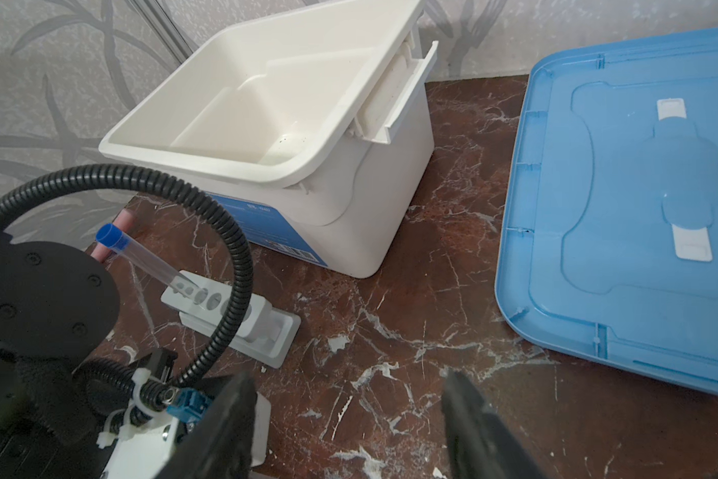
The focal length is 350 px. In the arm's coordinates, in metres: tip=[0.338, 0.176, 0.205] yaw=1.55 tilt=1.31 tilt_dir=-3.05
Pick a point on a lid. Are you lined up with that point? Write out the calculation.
Lid: at (671, 269)
Going straight down, the gripper lands: below the image
Offset right in the image ≈ 0.176 m
Offset up in the image ≈ 0.105 m
Image right, in the arm's axes = (cos(yaw), sin(yaw)) = (cos(1.55), sin(1.55)) = (0.021, 1.000)
Image up, in the arm's axes = (-sin(yaw), cos(yaw)) = (-1.000, 0.021)
Move = offset right × image right + offset up × image up = 0.176 × (0.021, 1.000) + 0.105 × (-1.000, 0.021) = (-0.101, 0.178) m
Goal = tip + move = (0.338, 0.176) + (-0.101, 0.178) = (0.237, 0.354) m
Distance to move = √((-0.101)² + 0.178²) = 0.205 m
Lined up (within 0.02 m)? 0.205 ≥ 0.02, so no
